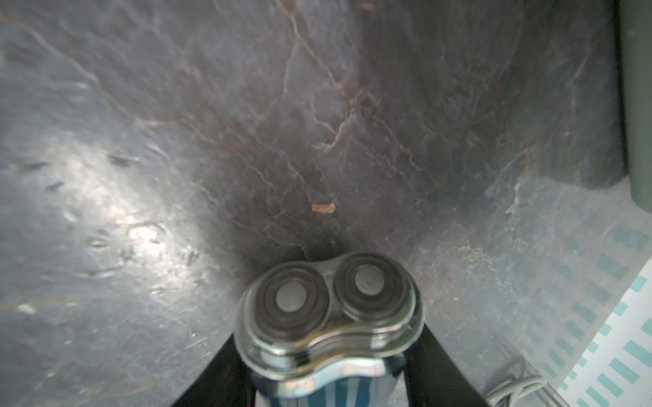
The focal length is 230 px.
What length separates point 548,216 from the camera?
0.456 feet

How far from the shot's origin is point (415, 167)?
0.087m

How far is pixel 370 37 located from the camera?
0.205ft

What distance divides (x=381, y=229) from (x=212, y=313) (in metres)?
0.073

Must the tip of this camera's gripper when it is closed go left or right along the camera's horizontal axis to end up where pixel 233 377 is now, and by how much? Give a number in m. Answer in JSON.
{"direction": "left", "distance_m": 0.025}

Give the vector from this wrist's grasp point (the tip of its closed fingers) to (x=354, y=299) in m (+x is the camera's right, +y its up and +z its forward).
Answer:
(0.007, 0.024, -0.032)

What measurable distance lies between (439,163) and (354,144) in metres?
0.039

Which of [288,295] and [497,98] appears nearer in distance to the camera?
[288,295]

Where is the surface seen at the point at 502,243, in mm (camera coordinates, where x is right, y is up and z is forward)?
(103, -25, 135)

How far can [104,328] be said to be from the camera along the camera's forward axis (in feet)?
0.244

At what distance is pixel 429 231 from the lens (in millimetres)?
107

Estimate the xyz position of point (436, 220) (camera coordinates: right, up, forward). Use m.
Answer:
(0.050, -0.010, 0.106)

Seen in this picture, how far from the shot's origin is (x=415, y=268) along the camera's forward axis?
0.382 feet

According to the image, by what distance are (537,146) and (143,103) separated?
15.0 cm

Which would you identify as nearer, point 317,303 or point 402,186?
point 317,303

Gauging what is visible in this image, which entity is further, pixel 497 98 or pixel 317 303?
pixel 497 98

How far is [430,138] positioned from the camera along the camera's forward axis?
0.084m

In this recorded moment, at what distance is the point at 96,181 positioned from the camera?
0.056m

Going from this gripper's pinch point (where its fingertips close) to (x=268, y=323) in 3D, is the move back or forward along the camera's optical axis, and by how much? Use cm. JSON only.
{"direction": "back", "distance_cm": 3.6}

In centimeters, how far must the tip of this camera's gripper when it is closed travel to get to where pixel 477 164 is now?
9.0

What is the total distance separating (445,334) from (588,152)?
0.443 ft

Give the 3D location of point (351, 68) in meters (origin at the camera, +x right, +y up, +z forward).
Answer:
(0.006, 0.034, 0.064)

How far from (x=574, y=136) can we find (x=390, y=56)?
0.114 metres

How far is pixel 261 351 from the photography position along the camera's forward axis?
57mm

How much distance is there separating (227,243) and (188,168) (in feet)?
0.085
